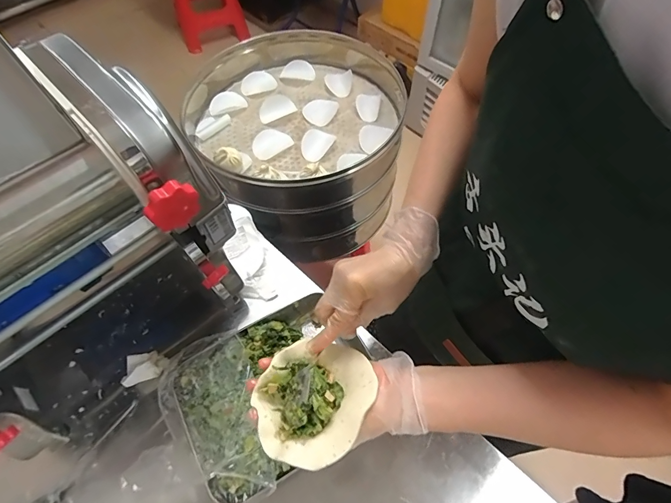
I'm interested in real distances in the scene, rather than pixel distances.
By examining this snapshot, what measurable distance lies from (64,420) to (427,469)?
51.1cm

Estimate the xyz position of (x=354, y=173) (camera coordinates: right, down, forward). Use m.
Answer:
(0.038, -0.157, 0.757)

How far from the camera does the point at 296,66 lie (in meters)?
1.032

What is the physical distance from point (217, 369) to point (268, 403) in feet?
0.544

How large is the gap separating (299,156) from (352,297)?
0.581m

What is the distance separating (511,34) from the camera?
257 mm

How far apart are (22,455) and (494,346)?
57.7 centimetres

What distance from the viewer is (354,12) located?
1.962 m

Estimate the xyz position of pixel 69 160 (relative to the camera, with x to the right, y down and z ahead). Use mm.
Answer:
(-234, -80, 330)

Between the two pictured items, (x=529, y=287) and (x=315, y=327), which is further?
(x=315, y=327)

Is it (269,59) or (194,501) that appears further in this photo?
(269,59)

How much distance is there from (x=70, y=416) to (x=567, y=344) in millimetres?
621

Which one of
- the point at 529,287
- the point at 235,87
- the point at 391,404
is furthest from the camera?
the point at 235,87

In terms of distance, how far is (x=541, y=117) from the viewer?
24.7 centimetres

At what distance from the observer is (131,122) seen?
0.322 meters

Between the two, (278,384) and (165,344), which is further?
(165,344)

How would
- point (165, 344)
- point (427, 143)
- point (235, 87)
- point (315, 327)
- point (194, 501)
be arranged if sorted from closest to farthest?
point (427, 143) < point (194, 501) < point (315, 327) < point (165, 344) < point (235, 87)

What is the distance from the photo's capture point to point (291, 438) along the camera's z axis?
350 millimetres

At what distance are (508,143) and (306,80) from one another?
86.1 cm

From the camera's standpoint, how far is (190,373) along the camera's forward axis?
510 millimetres

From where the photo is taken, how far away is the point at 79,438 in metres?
0.521

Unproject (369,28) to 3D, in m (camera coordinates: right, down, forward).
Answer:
(0.161, -1.051, 1.772)

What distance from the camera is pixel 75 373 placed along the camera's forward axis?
561 millimetres
